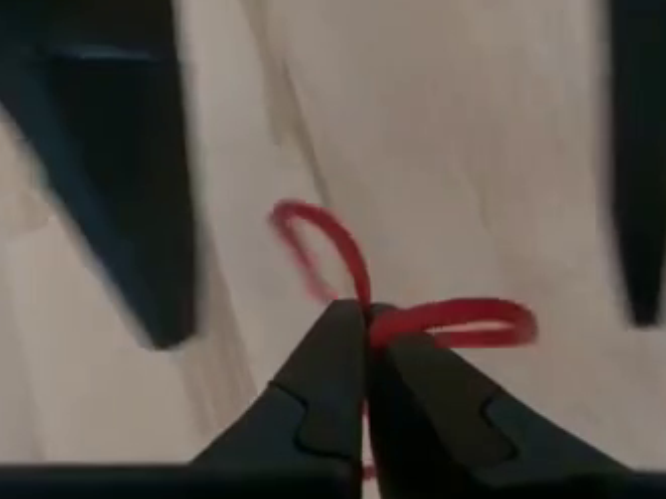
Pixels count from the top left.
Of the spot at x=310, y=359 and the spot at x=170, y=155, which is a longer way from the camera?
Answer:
Probably the spot at x=170, y=155.
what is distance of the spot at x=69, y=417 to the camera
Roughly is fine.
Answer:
0.25 metres from the camera.
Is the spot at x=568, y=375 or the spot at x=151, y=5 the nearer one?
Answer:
The spot at x=151, y=5 is nearer the lens.
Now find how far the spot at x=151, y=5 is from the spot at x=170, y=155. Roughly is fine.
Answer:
Around 0.03 metres.
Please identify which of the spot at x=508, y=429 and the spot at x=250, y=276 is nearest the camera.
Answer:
The spot at x=508, y=429 is in front.
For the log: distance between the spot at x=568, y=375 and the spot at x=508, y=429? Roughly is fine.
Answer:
Approximately 0.15 metres.
